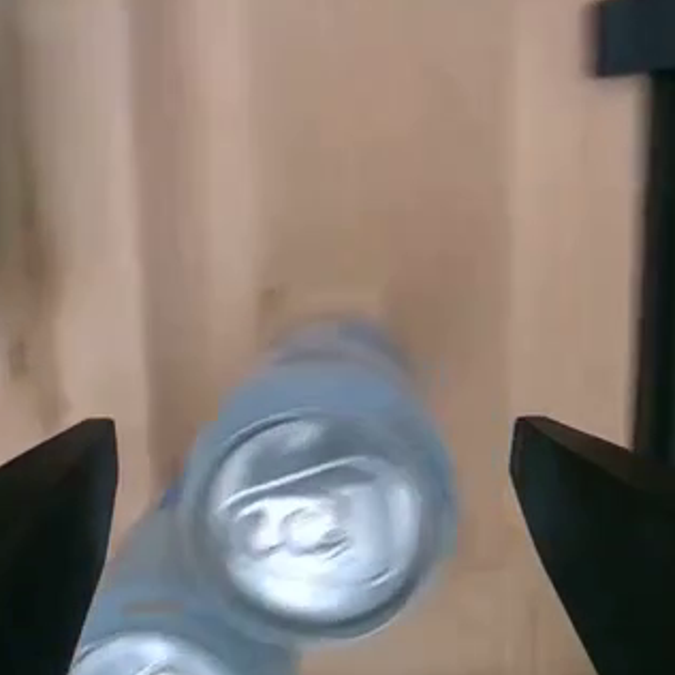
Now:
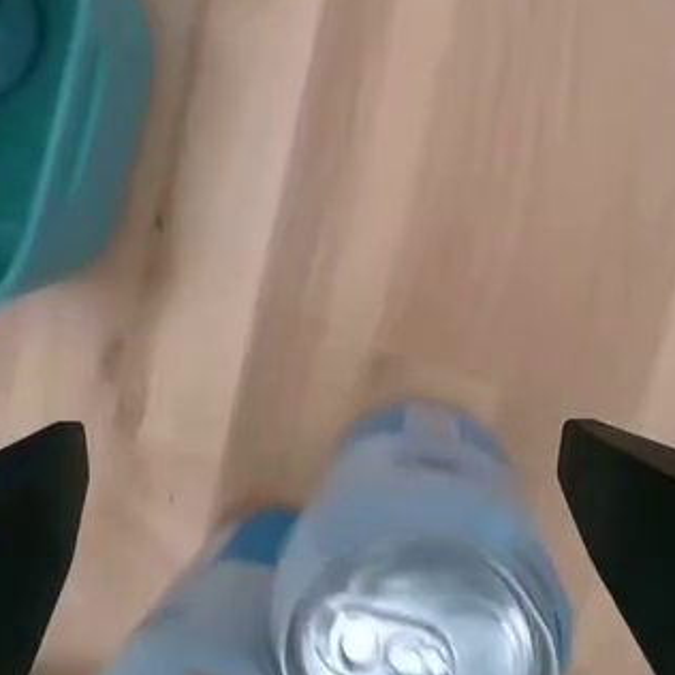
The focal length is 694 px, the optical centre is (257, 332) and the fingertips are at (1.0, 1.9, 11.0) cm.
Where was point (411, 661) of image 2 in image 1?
[309, 531]
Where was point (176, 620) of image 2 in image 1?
[118, 565]
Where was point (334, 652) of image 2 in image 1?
[242, 545]
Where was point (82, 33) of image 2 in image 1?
out of view
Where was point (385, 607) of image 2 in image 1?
[275, 489]
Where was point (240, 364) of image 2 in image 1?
[140, 328]
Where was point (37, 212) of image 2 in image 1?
out of view
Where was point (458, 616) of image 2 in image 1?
[339, 479]
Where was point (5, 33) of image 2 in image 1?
out of view
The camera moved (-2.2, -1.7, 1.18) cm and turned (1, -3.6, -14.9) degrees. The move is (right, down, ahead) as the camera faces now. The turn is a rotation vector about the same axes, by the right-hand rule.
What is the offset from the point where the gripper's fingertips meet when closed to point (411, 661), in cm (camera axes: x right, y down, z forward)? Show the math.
Match in image 1: (309, 531)
Lens distortion: small
Without the rotation = (309, 531) rotated by (-1, 3.6, 14.9) degrees = (298, 557)
Parallax in x = 298 - 411 = -113 px
Pixels from centre = 298 - 257 = 41 px
Depth = (focal length * move right - pixels from centre * move ahead) / parallax = (694 * (-2.2) - 41 * 1.18) / (-113) = (-1526.8 - 48.38) / (-113) = -1575.18 / (-113) = 13.9 cm
Right of the camera = (x - centre x) * depth / focal length = (411 - 257) * 13.9 / 694 = 3.1 cm
Down from the camera = (y - centre y) * depth / focal length = (661 - 332) * 13.9 / 694 = 6.6 cm
From the fingertips = (right, down, depth) - fingertips = (3.1, 6.6, 13.9) - (1.0, 1.9, 11.0) = (2.1, 4.7, 2.9) cm
Between the fingers? no
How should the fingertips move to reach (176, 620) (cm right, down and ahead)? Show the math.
Match in image 1: (118, 565)
Lens distortion: small
Without the rotation = (118, 565) rotated by (-1, 3.6, 14.9) degrees = (106, 538)
Parallax in y = 538 - 620 = -82 px
Pixels from centre = 538 - 332 = 206 px
Depth = (focal length * move down - pixels from centre * move ahead) / parallax = (694 * (-1.7) - 206 * 1.18) / (-82) = (-1179.8 - 243.08) / (-82) = -1422.88 / (-82) = 17.4 cm
Right of the camera = (x - centre x) * depth / focal length = (176 - 257) * 17.4 / 694 = -2.0 cm
Down from the camera = (y - centre y) * depth / focal length = (620 - 332) * 17.4 / 694 = 7.2 cm
From the fingertips = (right, down, depth) - fingertips = (-2.0, 7.2, 17.4) - (1.0, 1.9, 11.0) = (-3.0, 5.3, 6.4) cm
Between the fingers? no
